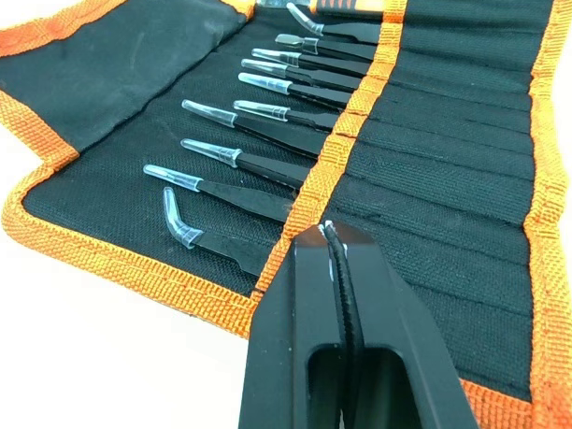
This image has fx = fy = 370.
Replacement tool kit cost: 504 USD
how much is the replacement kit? 504 USD
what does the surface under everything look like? plain white surface
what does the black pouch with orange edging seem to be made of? woven fabric
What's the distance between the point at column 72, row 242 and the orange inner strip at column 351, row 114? 105 mm
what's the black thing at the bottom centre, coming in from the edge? It's the black gripper jaws.
